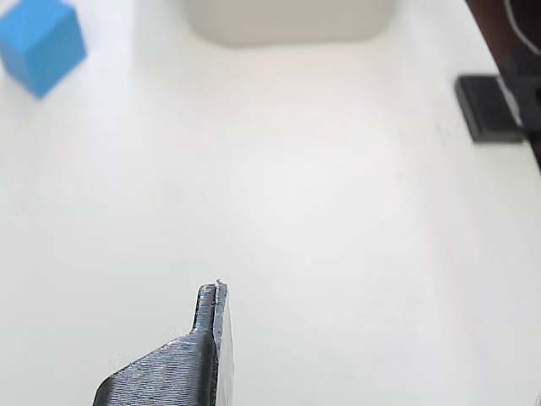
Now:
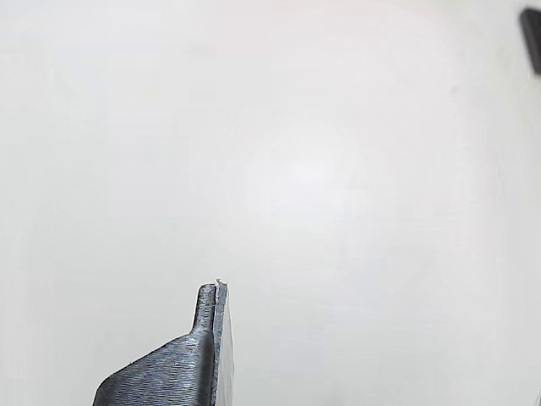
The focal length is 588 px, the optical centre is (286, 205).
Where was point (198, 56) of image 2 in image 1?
[161, 173]
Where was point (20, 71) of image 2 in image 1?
[12, 206]
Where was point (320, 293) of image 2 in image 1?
[295, 359]
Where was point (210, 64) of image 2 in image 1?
[172, 179]
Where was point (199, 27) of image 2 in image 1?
[158, 146]
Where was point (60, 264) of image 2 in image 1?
[77, 366]
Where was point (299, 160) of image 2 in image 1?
[260, 250]
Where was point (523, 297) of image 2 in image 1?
[477, 329]
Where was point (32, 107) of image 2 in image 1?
[29, 237]
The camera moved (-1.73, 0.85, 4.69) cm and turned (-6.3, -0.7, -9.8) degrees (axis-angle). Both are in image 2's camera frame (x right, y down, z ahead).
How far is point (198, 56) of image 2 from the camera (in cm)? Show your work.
Same point in image 1: (161, 173)
Lens distortion: too large to triangulate
Depth: about 28.4 cm
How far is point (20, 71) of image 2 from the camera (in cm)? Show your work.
Same point in image 1: (12, 206)
Lens distortion: too large to triangulate
Depth: about 26.6 cm
